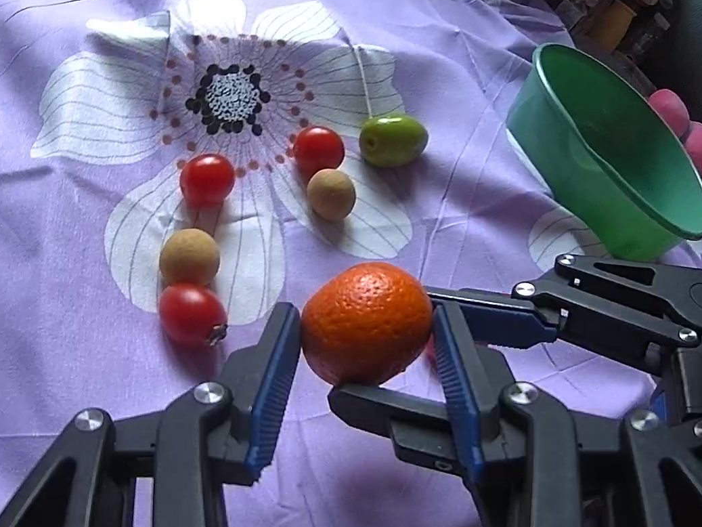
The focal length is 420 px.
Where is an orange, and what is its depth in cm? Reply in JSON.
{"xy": [366, 322], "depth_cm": 10.6}
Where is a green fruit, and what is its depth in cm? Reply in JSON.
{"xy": [392, 141], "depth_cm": 24.1}
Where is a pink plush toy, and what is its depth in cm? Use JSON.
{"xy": [701, 145], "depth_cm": 52.6}
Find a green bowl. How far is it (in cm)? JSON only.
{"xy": [607, 169], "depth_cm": 21.7}
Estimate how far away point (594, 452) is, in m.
0.063
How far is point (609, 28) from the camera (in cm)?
68.4
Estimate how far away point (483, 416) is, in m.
0.071
